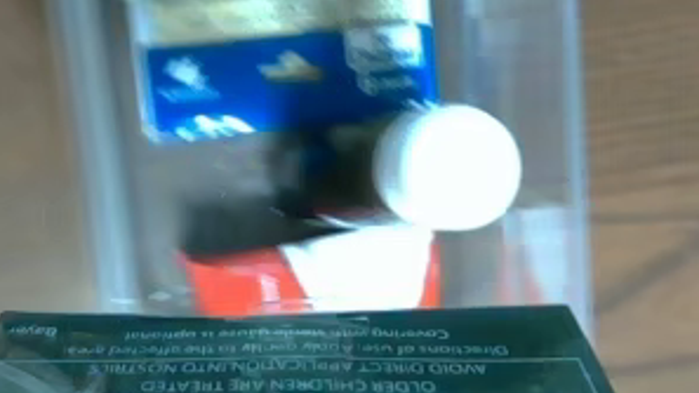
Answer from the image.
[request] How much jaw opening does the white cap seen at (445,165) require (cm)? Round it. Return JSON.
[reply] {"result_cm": 3}
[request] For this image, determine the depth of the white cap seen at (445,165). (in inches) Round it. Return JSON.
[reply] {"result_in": 7}
